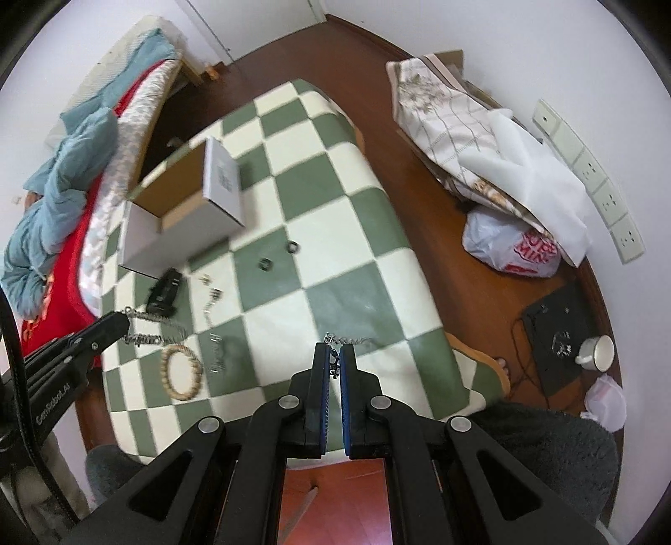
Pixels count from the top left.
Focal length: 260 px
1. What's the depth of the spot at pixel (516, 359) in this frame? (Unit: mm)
532
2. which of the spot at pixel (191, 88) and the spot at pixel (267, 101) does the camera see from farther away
spot at pixel (191, 88)
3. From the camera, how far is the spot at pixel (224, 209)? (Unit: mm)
259
